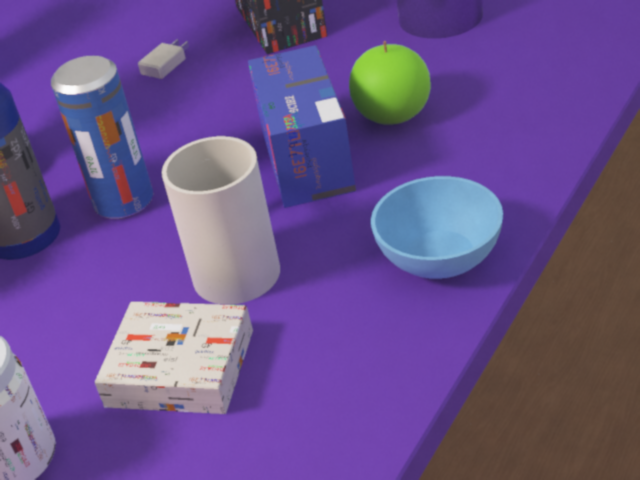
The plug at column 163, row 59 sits 43.9 inches from the camera.
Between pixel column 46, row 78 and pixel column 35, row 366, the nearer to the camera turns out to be pixel column 35, row 366.
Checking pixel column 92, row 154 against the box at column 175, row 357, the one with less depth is the box at column 175, row 357.
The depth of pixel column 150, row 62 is 43.9 inches.
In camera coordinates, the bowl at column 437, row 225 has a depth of 34.3 inches.
